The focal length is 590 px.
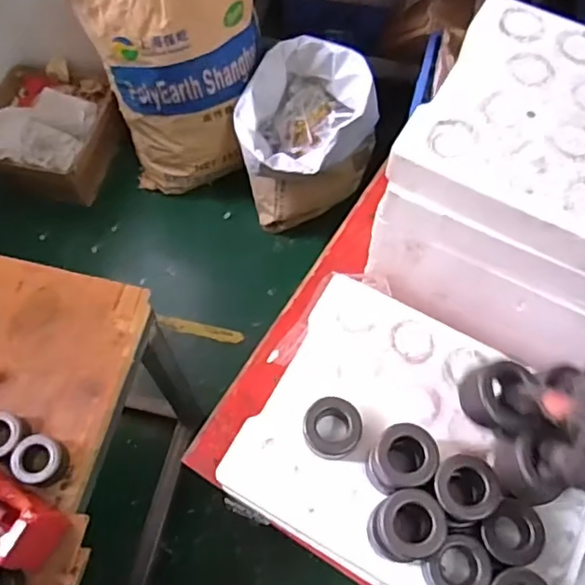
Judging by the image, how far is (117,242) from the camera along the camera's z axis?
5.486 feet

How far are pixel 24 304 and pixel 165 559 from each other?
28.26 inches

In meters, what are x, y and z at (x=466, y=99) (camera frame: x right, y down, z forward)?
(0.182, -0.203, 0.622)

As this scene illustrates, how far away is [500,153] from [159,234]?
4.259ft

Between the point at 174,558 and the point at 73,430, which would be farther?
the point at 174,558

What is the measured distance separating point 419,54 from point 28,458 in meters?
1.291

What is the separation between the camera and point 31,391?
2.688 ft

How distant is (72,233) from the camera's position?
1629 mm

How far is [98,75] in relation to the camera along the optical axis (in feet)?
5.379

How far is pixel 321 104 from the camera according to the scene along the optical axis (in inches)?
60.59

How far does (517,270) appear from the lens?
2.062 ft

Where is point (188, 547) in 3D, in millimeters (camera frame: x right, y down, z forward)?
(-228, 559, 1303)

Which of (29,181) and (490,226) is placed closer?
(490,226)

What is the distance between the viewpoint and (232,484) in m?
0.642

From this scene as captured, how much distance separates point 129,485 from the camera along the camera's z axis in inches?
53.40

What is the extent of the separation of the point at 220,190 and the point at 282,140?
0.253 metres

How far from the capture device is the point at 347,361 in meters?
0.688

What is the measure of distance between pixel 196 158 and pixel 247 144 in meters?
0.238

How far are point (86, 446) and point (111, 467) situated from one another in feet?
2.055

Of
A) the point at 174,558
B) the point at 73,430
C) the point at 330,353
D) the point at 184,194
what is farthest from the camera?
the point at 184,194

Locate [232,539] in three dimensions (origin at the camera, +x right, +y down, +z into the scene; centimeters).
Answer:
(-13.1, 54.0, 129.6)

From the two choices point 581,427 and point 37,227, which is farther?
point 37,227

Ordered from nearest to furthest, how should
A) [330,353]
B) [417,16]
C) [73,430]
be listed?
[330,353]
[73,430]
[417,16]
